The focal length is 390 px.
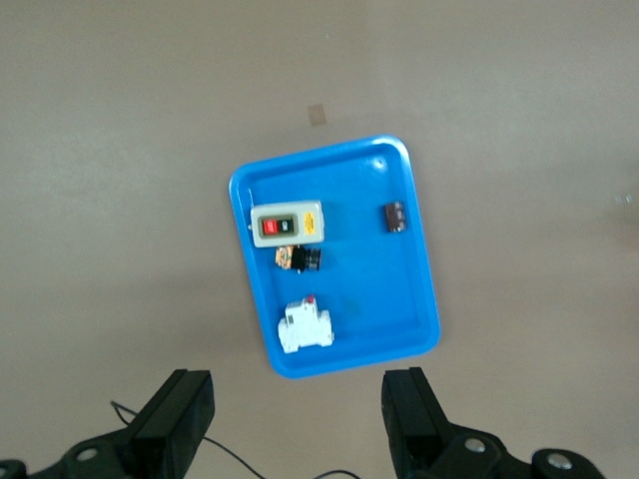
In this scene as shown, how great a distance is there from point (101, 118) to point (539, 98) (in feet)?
2.156

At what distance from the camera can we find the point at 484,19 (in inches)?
21.81

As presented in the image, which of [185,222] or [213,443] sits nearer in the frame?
[185,222]

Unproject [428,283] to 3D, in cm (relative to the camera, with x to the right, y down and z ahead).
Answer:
(16.0, 6.1, 58.3)

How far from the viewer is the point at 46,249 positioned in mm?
611

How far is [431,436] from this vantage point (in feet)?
0.482

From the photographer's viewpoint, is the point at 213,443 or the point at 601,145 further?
the point at 213,443

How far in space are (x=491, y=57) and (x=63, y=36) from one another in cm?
63.2

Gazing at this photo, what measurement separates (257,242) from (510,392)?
47.5 cm

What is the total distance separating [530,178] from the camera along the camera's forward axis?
0.582 meters

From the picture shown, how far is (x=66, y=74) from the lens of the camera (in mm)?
575

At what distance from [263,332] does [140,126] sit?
365 millimetres

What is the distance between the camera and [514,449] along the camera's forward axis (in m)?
0.640

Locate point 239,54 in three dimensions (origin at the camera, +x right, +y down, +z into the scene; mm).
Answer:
(-123, -279, 567)

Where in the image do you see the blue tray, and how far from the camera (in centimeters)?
(399,299), 60.9 centimeters

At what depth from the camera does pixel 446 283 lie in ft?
1.986

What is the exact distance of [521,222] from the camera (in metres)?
0.591
